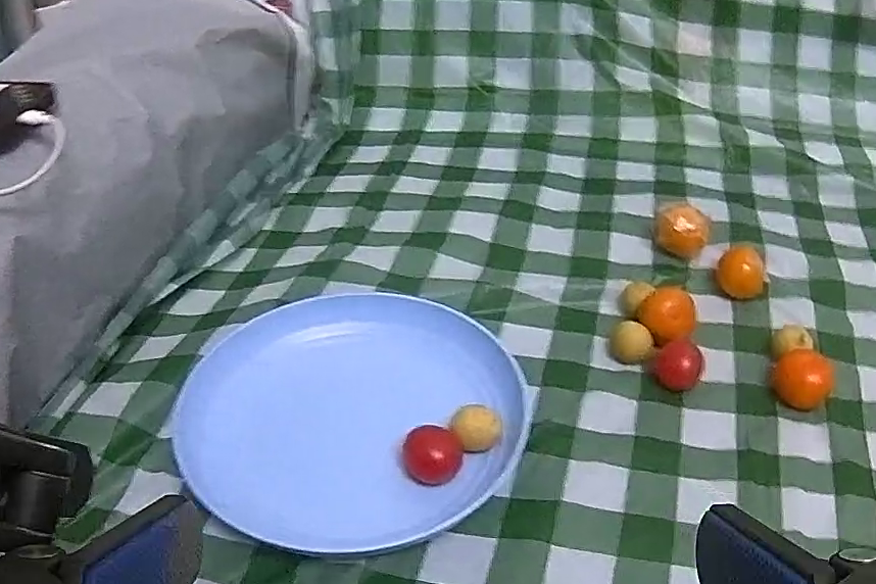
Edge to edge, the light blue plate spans 19.6 centimetres.
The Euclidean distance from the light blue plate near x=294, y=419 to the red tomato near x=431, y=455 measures 9.0 centimetres.
